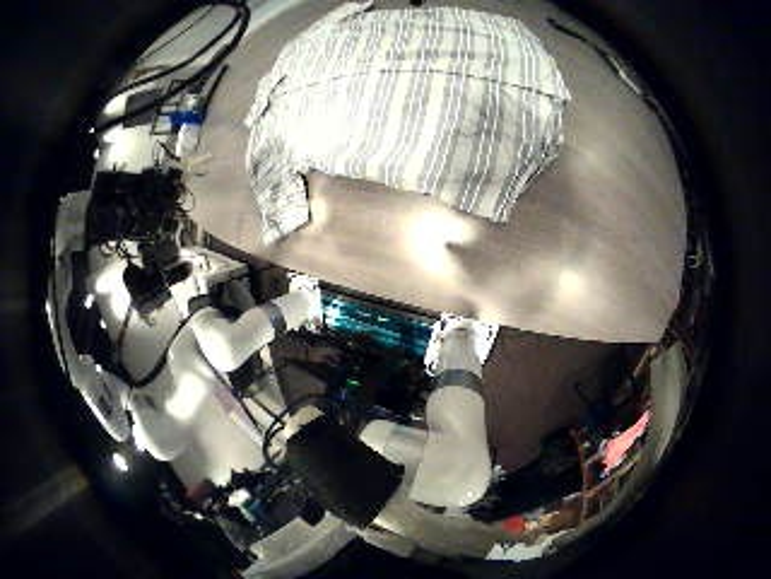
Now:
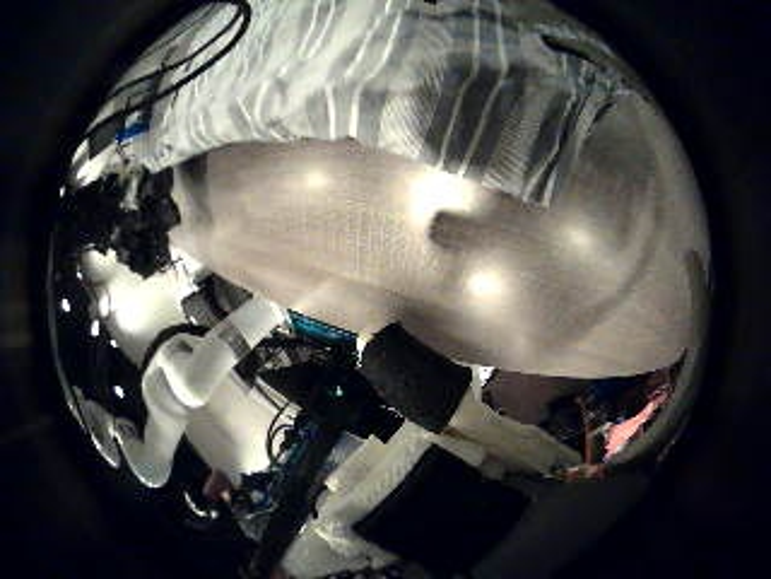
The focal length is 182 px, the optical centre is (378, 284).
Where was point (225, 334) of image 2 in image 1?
[267, 312]
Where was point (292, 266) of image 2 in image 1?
[363, 253]
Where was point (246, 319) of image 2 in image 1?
[288, 305]
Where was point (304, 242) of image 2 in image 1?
[379, 237]
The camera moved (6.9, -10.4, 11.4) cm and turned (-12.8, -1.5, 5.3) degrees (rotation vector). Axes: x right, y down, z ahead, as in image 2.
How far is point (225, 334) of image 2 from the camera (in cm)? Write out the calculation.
Same point in image 1: (267, 312)
Lens distortion: too large to triangulate
Estimated depth ≈ 30.4 cm
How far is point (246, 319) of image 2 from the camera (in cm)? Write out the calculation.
Same point in image 1: (288, 305)
Lens distortion: too large to triangulate
Estimated depth ≈ 35.1 cm
